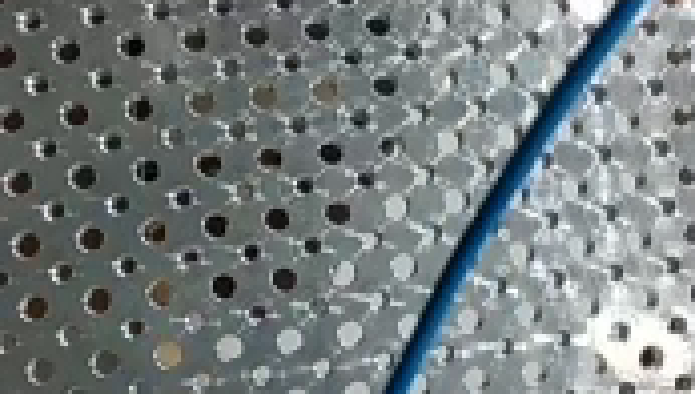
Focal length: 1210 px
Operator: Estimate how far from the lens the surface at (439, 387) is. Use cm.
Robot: 39.4 centimetres
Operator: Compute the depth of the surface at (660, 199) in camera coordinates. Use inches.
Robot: 16.0 inches
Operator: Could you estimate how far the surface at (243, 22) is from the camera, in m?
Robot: 0.399 metres
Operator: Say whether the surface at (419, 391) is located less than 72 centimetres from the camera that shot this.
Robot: Yes
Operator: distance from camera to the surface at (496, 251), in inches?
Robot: 15.7 inches
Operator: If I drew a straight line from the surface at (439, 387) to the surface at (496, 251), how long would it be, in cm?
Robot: 4.9 centimetres
